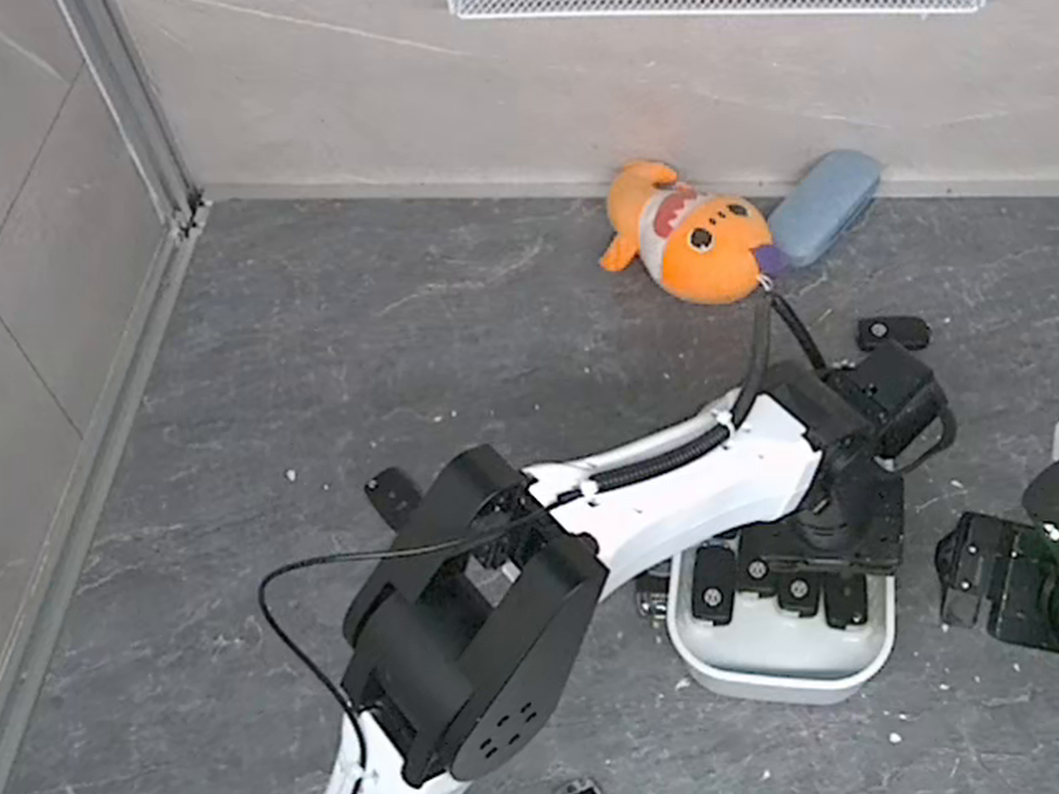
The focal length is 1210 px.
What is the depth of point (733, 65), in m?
1.15
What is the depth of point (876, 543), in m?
0.84
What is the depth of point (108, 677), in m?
0.92
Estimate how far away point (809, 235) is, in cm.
115.9
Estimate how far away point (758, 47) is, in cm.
113.4
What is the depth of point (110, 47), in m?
1.10
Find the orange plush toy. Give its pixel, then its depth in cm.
(709, 248), 107.2 cm
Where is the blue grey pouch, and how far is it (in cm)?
(829, 191), 120.1 cm
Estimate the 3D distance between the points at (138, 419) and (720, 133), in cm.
60.9
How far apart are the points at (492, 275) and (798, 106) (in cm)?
34.3
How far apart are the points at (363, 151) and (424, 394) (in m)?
0.30
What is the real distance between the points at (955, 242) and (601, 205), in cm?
35.4
